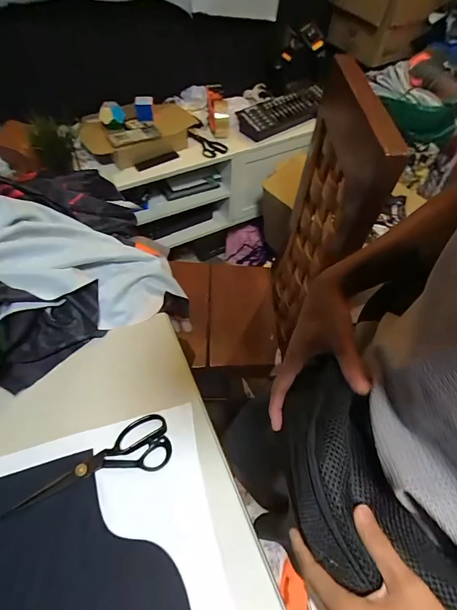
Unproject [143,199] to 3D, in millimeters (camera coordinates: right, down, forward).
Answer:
(-304, -379, 1221)

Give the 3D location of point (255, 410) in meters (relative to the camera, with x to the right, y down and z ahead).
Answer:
(0.047, 0.182, 0.589)

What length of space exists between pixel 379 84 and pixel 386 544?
121.3 cm

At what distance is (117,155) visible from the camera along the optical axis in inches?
42.55

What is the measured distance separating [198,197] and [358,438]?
1159 mm

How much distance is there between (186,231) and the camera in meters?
1.448

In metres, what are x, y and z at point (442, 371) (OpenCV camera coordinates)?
(0.136, 0.042, 0.216)

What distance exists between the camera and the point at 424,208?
366mm

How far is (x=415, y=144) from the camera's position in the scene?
3.587 feet

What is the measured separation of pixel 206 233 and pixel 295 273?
61.2cm

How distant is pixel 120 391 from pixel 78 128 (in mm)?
895

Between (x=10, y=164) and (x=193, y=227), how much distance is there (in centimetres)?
66.9

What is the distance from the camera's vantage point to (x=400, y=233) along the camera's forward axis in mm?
358

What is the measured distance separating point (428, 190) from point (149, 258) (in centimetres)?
114.7

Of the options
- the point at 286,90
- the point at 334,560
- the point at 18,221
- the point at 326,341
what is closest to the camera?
the point at 334,560

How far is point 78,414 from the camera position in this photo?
62.0 centimetres

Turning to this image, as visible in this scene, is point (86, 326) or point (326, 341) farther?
point (86, 326)

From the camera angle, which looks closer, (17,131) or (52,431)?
(52,431)

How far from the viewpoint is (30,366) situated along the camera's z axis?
608mm

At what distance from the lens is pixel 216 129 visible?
123.9cm

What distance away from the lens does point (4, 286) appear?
553 mm

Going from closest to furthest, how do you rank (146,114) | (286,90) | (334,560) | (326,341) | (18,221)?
(334,560) < (326,341) < (18,221) < (146,114) < (286,90)

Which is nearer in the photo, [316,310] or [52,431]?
[316,310]
